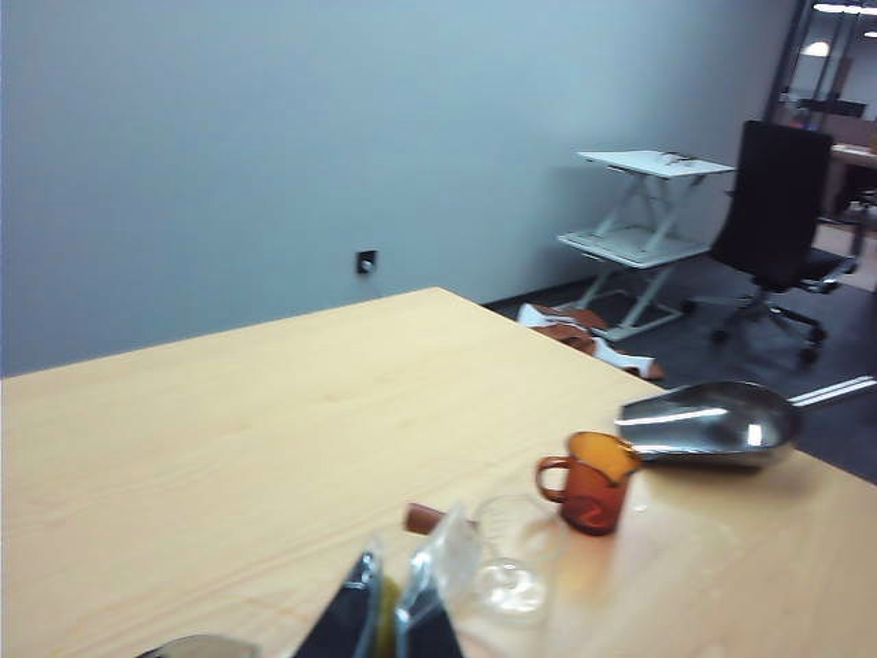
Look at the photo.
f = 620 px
Prompt: The cup @ (600, 462): how wide? Give it in inches. Just the number.
Response: 2.6

Prompt: For the log: distance between the brown handle @ (550, 462) and the cup @ (600, 462)? Give it in inches. Just the number.
Response: 1.5

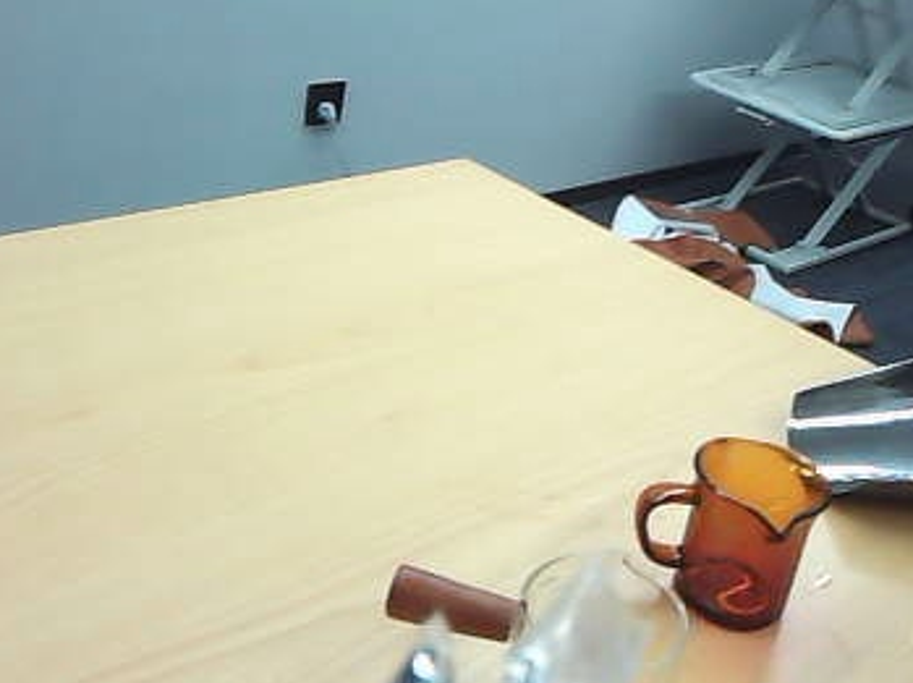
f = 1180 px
Prompt: For the log: distance between the brown handle @ (417, 595) and the cup @ (754, 495)? Give it in inches. Just the number.
Response: 6.0

